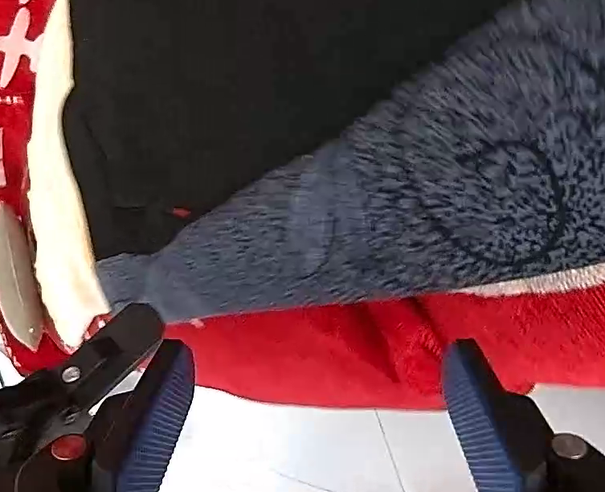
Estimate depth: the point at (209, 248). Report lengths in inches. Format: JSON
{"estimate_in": 7.4}

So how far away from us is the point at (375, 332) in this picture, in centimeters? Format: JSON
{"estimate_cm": 18.6}

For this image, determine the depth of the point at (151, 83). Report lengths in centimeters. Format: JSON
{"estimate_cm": 20.3}

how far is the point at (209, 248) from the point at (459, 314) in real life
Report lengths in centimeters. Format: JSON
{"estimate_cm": 9.6}

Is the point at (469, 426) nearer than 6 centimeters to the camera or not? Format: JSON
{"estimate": false}

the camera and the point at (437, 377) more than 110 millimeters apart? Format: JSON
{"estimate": true}

